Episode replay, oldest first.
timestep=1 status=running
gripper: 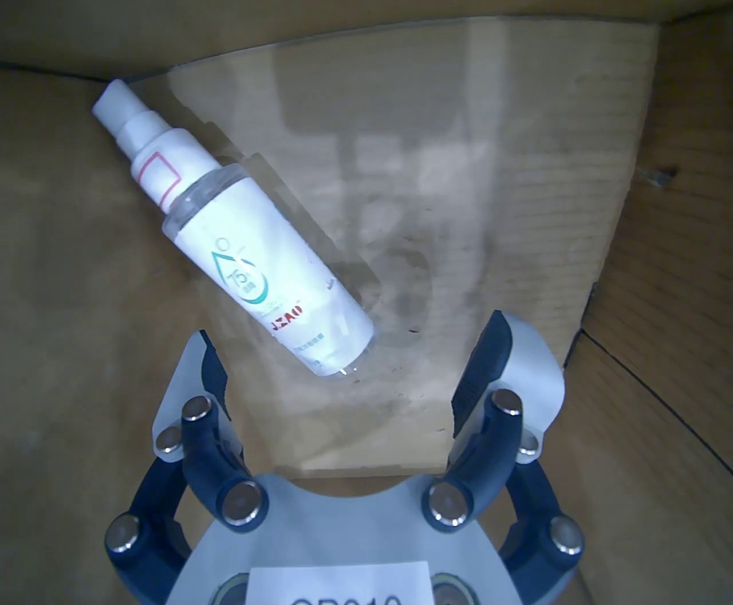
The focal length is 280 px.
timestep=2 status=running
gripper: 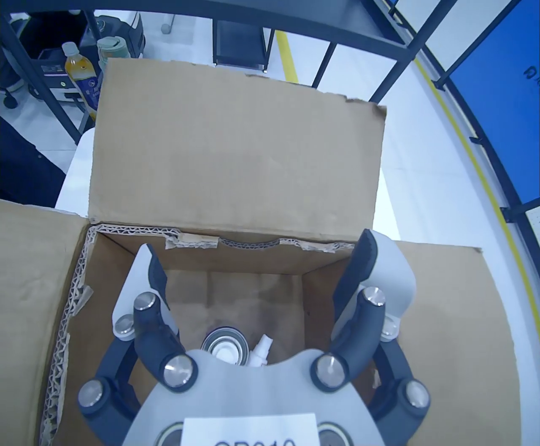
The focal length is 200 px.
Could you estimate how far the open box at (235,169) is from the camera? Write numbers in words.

Sixteen centimetres.

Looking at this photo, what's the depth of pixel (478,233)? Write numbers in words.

One hundred thirty-two centimetres.

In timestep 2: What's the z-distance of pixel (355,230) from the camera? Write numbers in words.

Eighteen centimetres.

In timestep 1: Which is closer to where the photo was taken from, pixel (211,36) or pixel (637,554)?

Pixel (211,36).

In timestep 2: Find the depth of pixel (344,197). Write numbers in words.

Eighteen centimetres.

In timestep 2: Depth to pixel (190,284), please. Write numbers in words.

Twenty-nine centimetres.

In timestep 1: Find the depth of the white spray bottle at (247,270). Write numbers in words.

Eleven centimetres.

